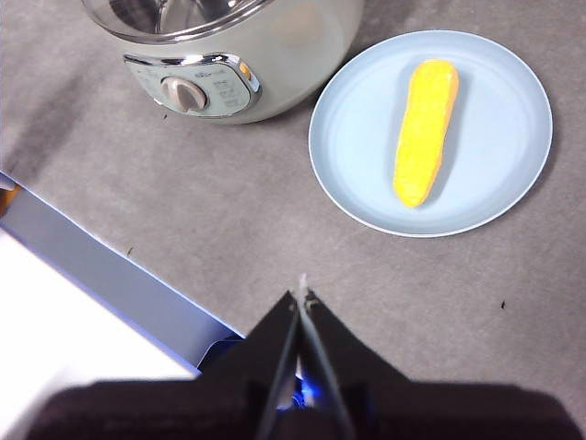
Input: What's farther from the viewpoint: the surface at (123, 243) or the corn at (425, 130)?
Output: the surface at (123, 243)
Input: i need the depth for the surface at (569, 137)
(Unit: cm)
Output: about 34.3 cm
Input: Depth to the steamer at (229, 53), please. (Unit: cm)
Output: about 32.9 cm
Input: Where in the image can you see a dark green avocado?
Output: not in this picture
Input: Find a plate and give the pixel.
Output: (506, 128)
